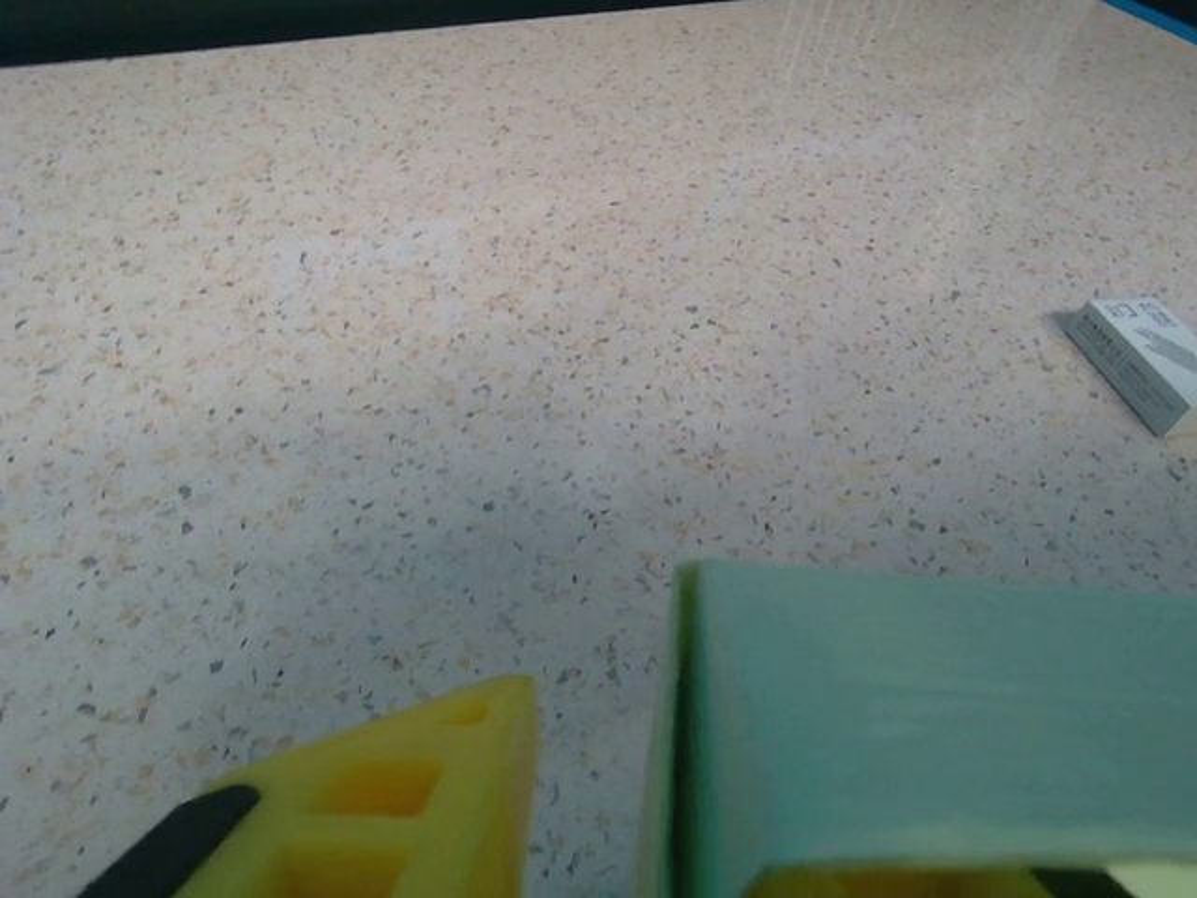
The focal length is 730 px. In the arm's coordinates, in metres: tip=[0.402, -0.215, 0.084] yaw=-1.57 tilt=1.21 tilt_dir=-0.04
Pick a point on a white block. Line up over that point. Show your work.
White block: at (1139, 358)
Where the gripper would land: (566, 853)
Error right in the picture ≈ 0.189 m
Error up in the picture ≈ 0.155 m
Picture right, in the arm's axes = (cos(yaw), sin(yaw)) = (cos(-1.57), sin(-1.57)) = (0.001, -1.000)
Picture up, in the arm's axes = (-sin(yaw), cos(yaw)) = (1.000, 0.001)
Move = error right × picture right + error up × picture up = 0.189 × (0.001, -1.000) + 0.155 × (1.000, 0.001) = (0.155, -0.189) m
New position = tip + move = (0.402, -0.215) + (0.155, -0.189) = (0.557, -0.404) m
Distance to move = √(0.155² + (-0.189)²) = 0.244 m
Lined up to begin with (within 0.02 m)? 0.244 ≥ 0.02, so no
